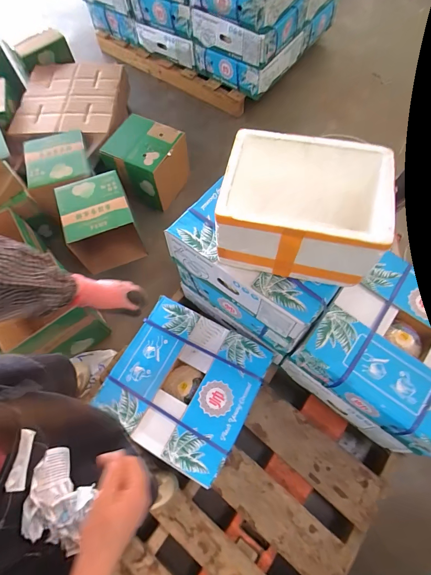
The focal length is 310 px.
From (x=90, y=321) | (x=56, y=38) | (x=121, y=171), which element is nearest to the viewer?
(x=90, y=321)

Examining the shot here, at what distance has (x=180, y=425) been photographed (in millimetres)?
941

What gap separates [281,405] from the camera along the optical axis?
1.103m

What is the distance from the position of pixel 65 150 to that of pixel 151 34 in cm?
102.3

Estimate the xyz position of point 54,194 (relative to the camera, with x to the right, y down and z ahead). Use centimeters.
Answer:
(-66.8, -38.7, 129.2)

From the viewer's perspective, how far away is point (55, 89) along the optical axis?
5.248 feet

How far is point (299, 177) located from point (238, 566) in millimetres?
1105

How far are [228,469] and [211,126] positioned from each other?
1.706 metres

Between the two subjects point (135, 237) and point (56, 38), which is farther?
point (56, 38)

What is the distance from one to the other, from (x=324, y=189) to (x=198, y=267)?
1.252 feet

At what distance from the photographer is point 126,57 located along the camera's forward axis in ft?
6.674

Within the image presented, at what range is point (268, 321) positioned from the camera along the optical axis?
2.788ft

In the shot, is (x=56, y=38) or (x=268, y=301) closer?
(x=268, y=301)

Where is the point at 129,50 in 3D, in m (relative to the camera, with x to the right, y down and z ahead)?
(-0.557, -1.532, 2.005)

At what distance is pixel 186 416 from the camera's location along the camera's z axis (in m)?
0.948

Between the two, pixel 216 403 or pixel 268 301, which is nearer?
pixel 268 301

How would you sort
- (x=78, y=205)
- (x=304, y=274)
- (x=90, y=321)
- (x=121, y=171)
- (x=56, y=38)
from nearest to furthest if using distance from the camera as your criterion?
1. (x=304, y=274)
2. (x=90, y=321)
3. (x=78, y=205)
4. (x=121, y=171)
5. (x=56, y=38)

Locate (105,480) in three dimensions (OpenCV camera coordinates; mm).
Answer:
(-132, 231, 372)

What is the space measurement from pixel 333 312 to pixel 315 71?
5.007ft

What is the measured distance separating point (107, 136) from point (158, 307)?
0.956 m

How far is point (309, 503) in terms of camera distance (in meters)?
1.042

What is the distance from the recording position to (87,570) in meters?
0.318

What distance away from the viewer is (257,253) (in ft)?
2.310
